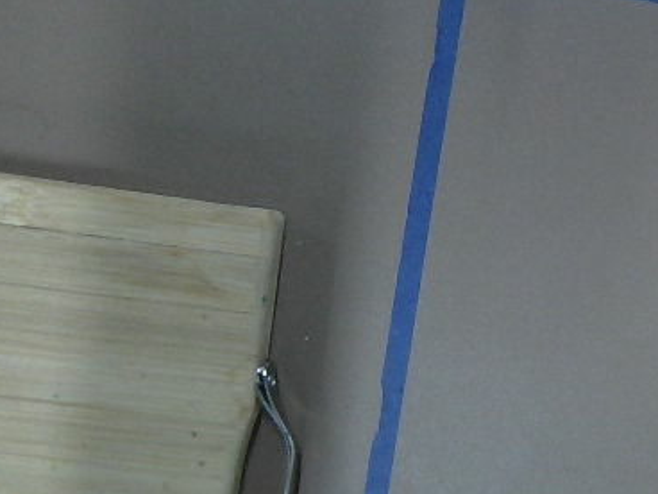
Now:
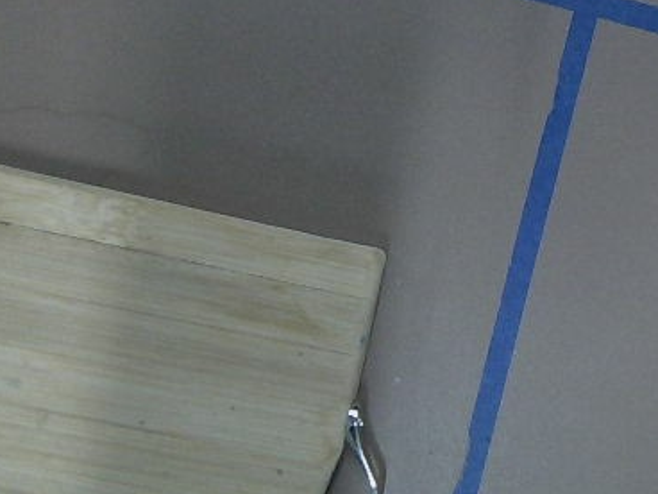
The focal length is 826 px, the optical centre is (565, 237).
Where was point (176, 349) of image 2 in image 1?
[82, 322]
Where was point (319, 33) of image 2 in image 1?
[200, 7]
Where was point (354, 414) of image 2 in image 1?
[263, 372]
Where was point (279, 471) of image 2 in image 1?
[194, 433]
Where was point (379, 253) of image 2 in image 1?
[275, 213]
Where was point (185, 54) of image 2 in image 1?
[72, 38]
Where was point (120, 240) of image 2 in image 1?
[20, 220]
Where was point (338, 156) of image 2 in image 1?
[230, 125]
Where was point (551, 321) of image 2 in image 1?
[453, 269]
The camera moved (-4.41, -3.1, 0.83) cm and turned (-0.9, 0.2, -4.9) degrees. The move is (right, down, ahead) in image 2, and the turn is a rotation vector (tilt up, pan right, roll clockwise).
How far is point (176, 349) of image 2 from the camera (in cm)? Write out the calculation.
Same point in image 1: (82, 322)
Lens distortion: small
Corrected for the turn = (82, 322) rotated by (0.9, -0.2, 4.9) degrees = (74, 267)
Disparity in x = 74 − 176 = -102 px
Pixels from centre = 74 − 565 = -491 px
Depth = (focal length × move right − pixels from centre × move ahead) ÷ disparity = (826 × (-4.41) − (-491) × 0.83) ÷ (-102) = (-3642.66 − (-407.53)) ÷ (-102) = -3235.13 ÷ (-102) = 31.7 cm
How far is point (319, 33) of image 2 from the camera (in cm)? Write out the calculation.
Same point in image 1: (200, 7)
Lens distortion: small
Corrected for the turn = (200, 7) rotated by (0.9, -0.2, 4.9) degrees = (216, -38)
Disparity in x = 216 − 319 = -103 px
Pixels from centre = 216 − 565 = -349 px
Depth = (focal length × move right − pixels from centre × move ahead) ÷ disparity = (826 × (-4.41) − (-349) × 0.83) ÷ (-103) = (-3642.66 − (-289.67)) ÷ (-103) = -3352.99 ÷ (-103) = 32.6 cm
